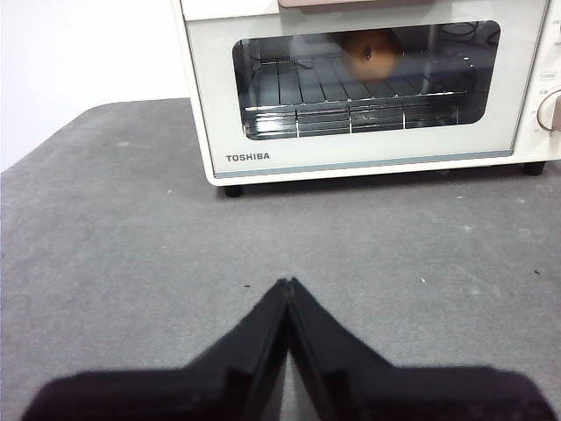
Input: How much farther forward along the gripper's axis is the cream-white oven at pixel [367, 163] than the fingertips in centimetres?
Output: around 27.7 centimeters
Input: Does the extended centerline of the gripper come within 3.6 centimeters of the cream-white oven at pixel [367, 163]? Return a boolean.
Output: false
